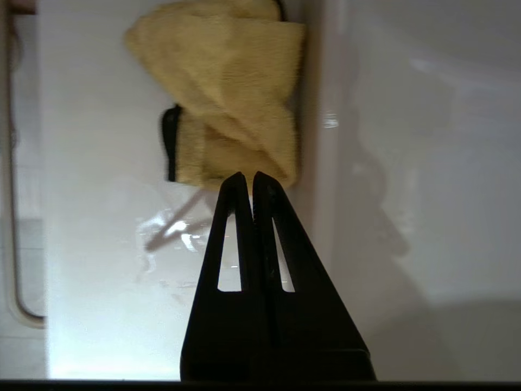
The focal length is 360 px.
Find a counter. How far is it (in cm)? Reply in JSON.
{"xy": [98, 217], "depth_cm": 31.6}
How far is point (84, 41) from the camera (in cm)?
30.7
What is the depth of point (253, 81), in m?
0.26
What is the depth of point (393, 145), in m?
0.34
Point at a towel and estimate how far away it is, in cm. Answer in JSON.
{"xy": [228, 92], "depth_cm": 25.5}
